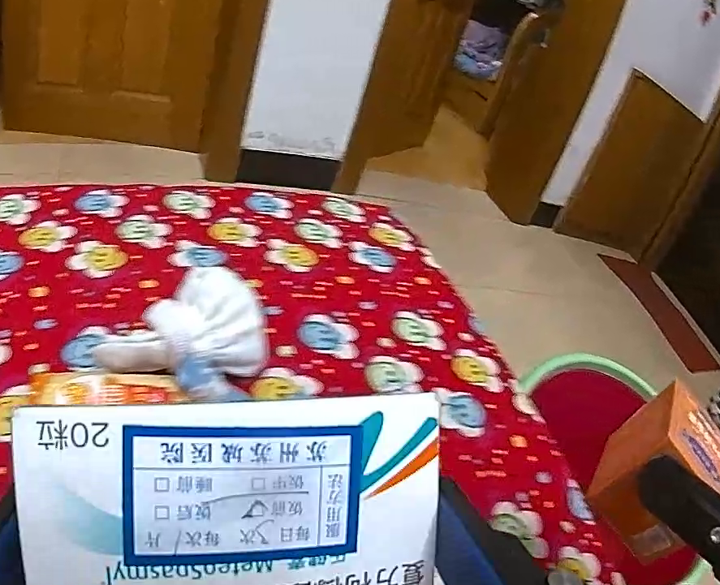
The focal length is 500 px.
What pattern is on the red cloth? The red cloth has a pattern of flowers with yellow, blue and green centres.
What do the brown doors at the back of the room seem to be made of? The brown doors seem to be made of wood.
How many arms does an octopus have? An octopus has eight arms.
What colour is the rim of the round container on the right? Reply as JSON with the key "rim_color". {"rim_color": "green"}
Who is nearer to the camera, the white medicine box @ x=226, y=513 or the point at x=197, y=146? the white medicine box @ x=226, y=513
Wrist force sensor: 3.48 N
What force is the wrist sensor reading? The wrist sensor is reading 3.48 N.
